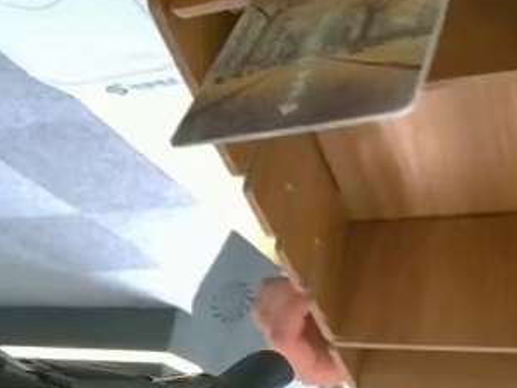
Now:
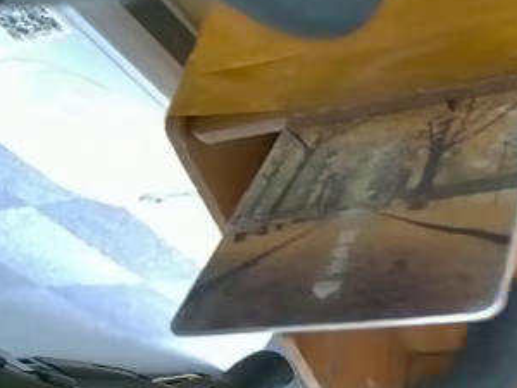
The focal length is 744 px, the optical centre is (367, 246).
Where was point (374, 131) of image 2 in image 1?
[323, 3]
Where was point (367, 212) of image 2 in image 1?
[318, 58]
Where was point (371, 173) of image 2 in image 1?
[321, 31]
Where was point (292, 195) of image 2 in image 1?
[258, 50]
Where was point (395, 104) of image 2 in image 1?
out of view
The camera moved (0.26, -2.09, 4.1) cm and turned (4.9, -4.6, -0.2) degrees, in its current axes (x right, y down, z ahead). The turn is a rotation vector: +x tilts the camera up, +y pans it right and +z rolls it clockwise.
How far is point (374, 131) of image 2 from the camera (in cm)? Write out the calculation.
In image 1: (323, 3)
Lens distortion: small
Without the rotation = (323, 3) rotated by (-4.9, 4.6, 0.2) degrees = (384, 72)
Parallax in y = 72 − 131 = -59 px
Pixels from centre = 72 − 246 = -174 px
Depth = (focal length × move down − pixels from centre × move ahead) ÷ parallax = (744 × (-2.09) − (-174) × 4.1) ÷ (-59) = (-1554.96 − (-713.4)) ÷ (-59) = -841.56 ÷ (-59) = 14.3 cm
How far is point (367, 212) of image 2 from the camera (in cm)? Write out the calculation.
In image 1: (318, 58)
Lens distortion: small
Without the rotation = (318, 58) rotated by (-4.9, 4.6, 0.2) degrees = (379, 125)
Parallax in y = 125 − 212 = -87 px
Pixels from centre = 125 − 246 = -121 px
Depth = (focal length × move down − pixels from centre × move ahead) ÷ parallax = (744 × (-2.09) − (-121) × 4.1) ÷ (-87) = (-1554.96 − (-496.1)) ÷ (-87) = -1058.86 ÷ (-87) = 12.2 cm
